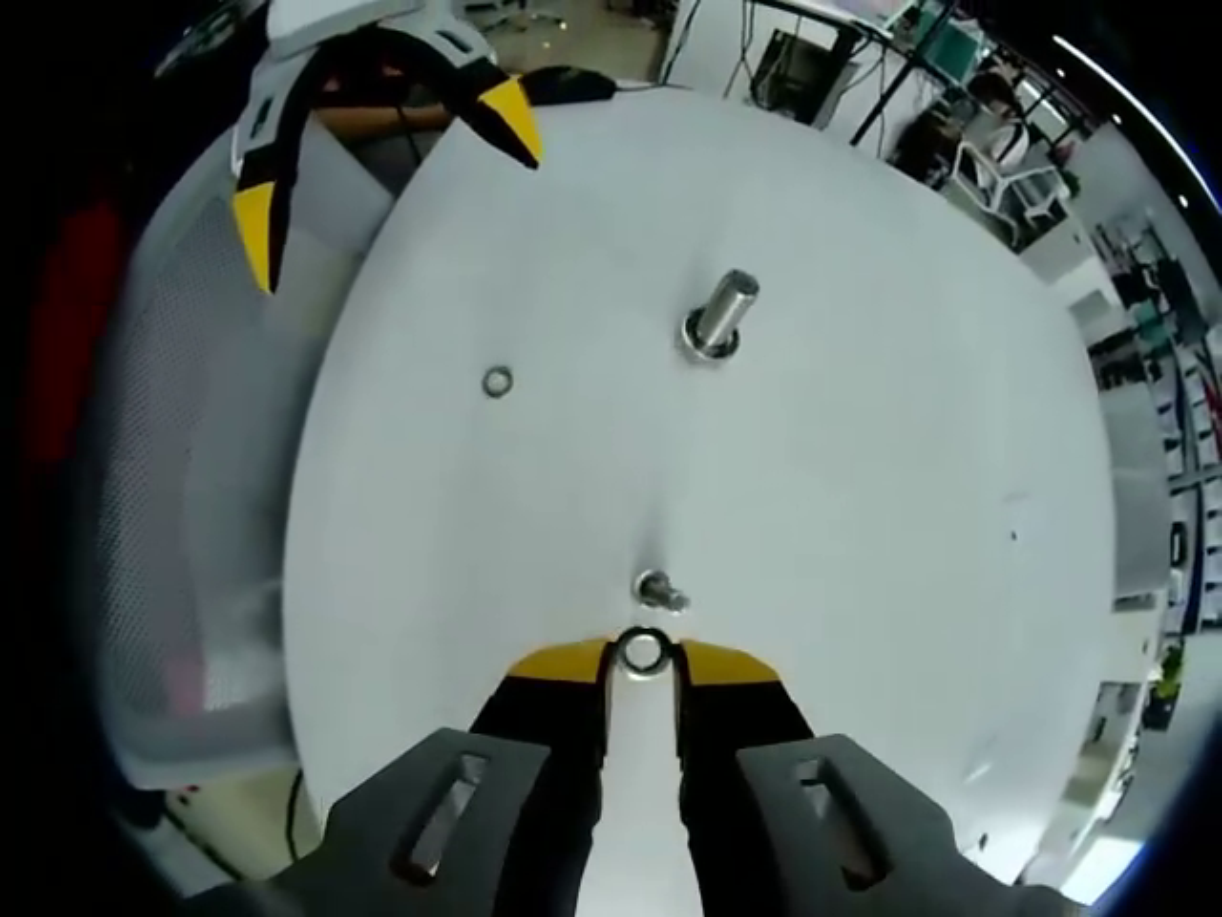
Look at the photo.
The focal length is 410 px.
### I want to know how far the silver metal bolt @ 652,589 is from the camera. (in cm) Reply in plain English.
About 18.7 cm.

